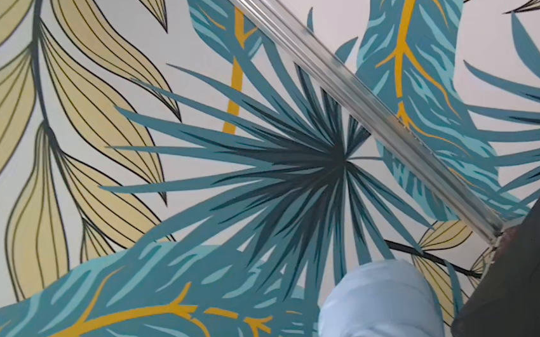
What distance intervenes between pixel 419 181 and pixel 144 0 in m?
0.441

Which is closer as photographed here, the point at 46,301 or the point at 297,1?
the point at 46,301

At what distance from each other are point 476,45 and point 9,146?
52.2cm

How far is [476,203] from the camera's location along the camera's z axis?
0.659 m

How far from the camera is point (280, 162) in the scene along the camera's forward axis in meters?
0.628

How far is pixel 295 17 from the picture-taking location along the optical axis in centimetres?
67.2

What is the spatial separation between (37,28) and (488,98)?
0.532 m

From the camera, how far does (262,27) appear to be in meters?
0.680

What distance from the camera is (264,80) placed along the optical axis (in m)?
0.660

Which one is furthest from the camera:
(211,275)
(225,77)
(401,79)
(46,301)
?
(225,77)

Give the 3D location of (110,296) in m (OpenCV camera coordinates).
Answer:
(-0.168, 0.136, 0.525)

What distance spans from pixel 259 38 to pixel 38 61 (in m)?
0.260

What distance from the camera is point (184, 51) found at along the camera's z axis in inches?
25.26

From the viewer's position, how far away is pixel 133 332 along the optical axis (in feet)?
1.701

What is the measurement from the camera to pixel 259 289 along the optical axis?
56.4 centimetres

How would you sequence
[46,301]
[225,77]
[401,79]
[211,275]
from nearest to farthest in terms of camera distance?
1. [46,301]
2. [211,275]
3. [401,79]
4. [225,77]

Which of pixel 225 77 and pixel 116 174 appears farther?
pixel 225 77

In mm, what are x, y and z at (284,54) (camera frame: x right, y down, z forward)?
(29, -152, 682)

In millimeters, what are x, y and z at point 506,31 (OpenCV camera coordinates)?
(261, -146, 455)

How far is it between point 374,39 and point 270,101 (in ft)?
0.545

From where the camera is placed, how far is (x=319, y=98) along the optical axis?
2.217 feet

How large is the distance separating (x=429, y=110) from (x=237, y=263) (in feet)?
1.096

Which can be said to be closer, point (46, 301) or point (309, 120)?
point (46, 301)
